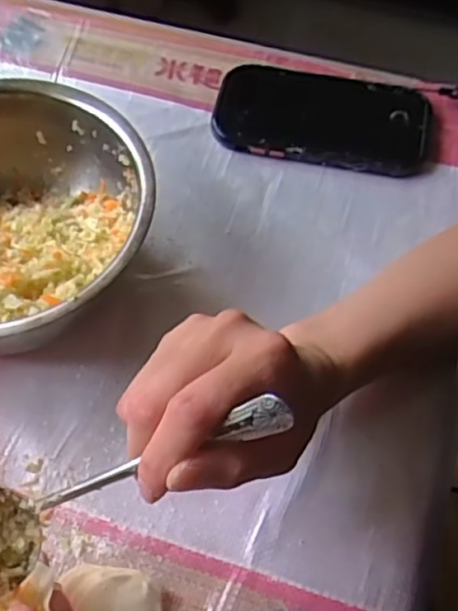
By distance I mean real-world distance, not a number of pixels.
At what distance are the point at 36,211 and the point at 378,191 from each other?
0.242 metres

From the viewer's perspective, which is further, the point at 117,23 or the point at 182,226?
the point at 117,23

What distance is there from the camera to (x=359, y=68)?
0.550m

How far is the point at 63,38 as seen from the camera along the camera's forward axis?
0.560 metres

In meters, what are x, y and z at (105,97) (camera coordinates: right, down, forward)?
(-0.100, -0.164, 0.530)

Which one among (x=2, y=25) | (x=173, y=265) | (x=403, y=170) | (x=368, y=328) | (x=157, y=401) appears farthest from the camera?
(x=2, y=25)

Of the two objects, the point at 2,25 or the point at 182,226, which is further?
the point at 2,25

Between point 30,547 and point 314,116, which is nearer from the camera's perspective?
point 30,547

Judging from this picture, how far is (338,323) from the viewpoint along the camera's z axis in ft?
1.169

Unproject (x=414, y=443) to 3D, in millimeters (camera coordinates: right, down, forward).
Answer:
(107, 81, 383)

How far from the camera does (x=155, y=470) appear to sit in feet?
0.784

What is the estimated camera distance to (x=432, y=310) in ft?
1.198

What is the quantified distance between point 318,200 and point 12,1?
0.337m

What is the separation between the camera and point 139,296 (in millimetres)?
424

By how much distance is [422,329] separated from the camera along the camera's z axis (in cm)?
36.5

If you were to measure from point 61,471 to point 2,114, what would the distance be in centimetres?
23.8

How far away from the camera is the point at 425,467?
373mm

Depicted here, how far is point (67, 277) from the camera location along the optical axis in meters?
0.371

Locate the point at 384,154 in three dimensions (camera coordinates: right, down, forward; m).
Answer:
(0.110, -0.106, 0.499)

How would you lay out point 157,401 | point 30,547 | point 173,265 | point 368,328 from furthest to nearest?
1. point 173,265
2. point 368,328
3. point 30,547
4. point 157,401

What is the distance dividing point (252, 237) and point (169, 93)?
15.7 centimetres

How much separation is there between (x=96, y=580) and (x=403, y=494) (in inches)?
6.86

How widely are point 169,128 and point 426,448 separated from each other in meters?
0.299
